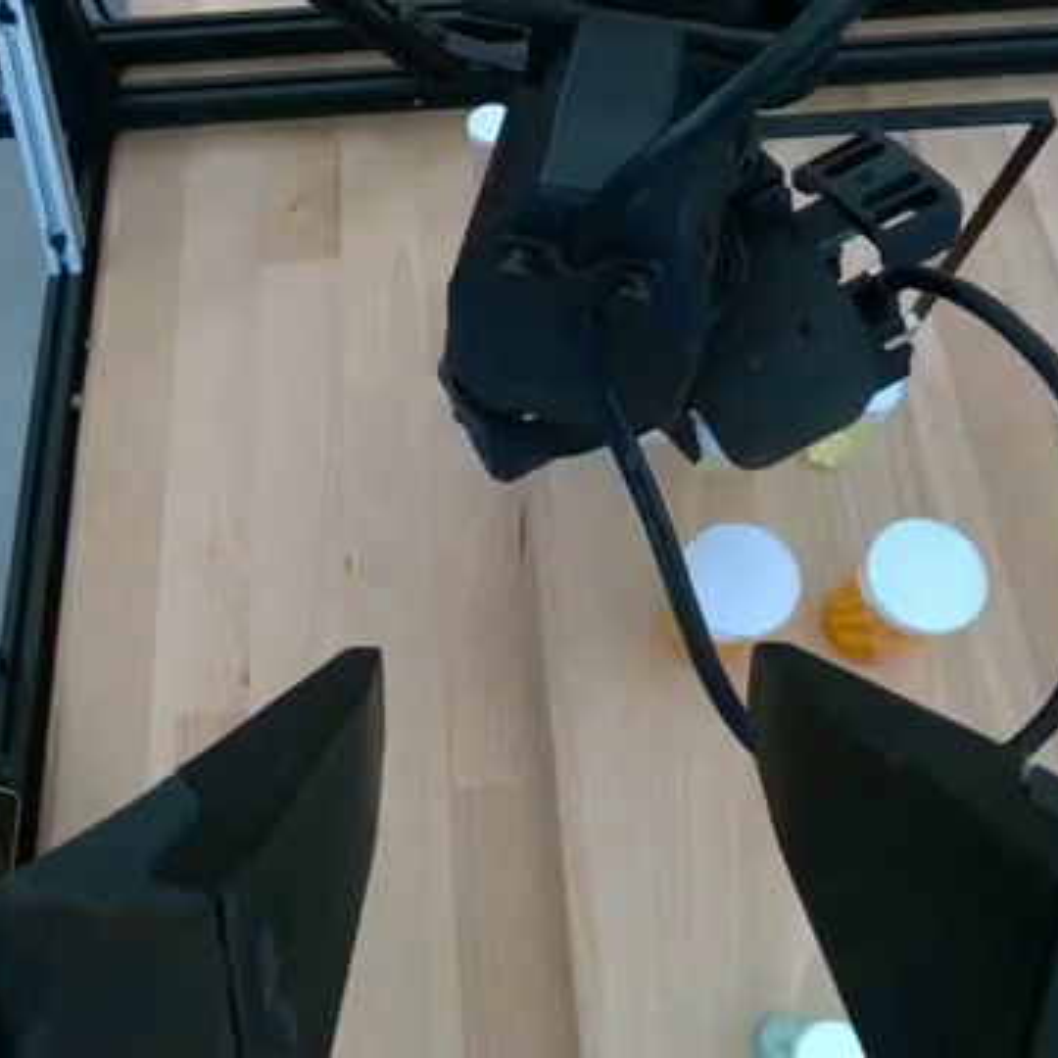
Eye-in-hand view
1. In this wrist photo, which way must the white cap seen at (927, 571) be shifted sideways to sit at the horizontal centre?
left
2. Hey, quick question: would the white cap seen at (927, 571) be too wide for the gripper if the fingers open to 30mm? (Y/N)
Y
